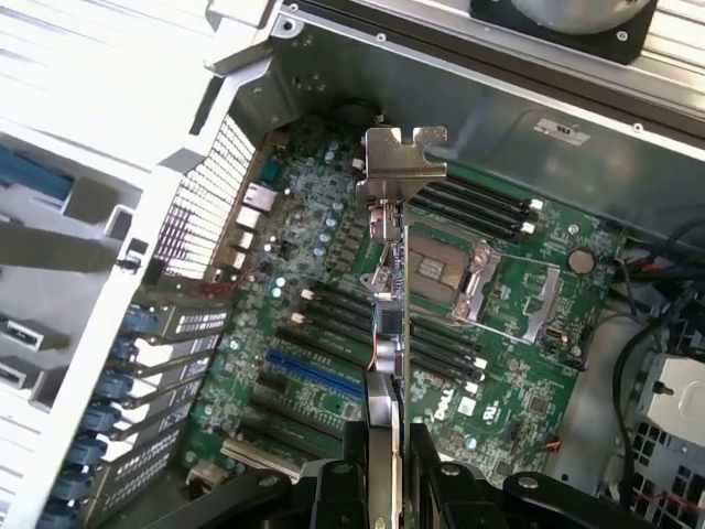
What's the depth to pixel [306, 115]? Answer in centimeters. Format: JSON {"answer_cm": 38.0}
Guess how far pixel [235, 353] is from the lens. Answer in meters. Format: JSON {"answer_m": 0.369}
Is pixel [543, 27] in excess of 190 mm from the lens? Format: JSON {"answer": true}
